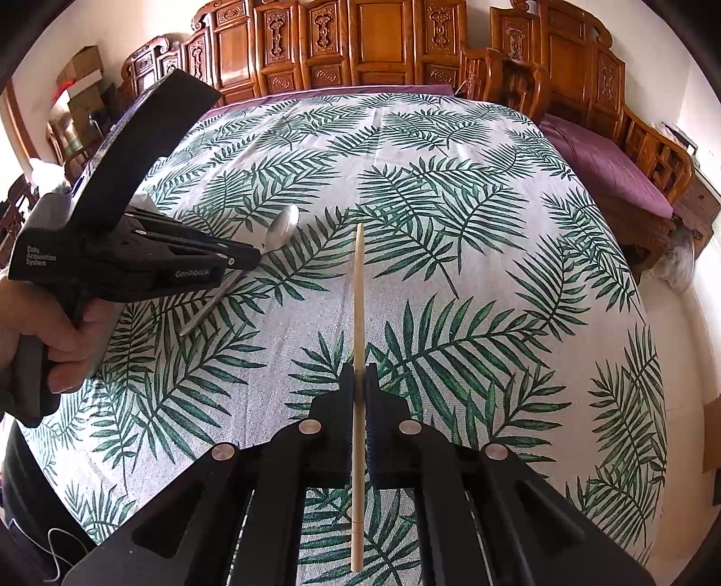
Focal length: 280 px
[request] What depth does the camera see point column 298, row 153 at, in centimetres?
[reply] 32.6
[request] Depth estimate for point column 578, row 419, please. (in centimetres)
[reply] 13.1
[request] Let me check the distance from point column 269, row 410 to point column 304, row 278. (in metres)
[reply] 0.100
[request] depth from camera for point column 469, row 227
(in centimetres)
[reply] 22.7
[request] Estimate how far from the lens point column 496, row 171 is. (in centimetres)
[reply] 28.0
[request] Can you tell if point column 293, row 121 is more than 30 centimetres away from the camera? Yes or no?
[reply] Yes.
